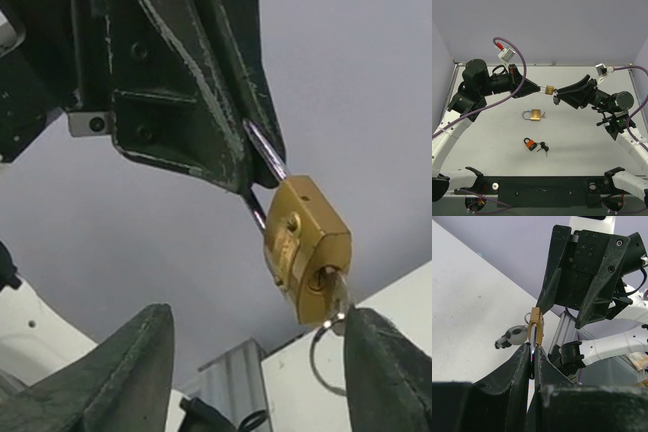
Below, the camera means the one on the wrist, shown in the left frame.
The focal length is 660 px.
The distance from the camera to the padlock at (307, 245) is 158 mm.
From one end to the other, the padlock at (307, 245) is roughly 38 mm.
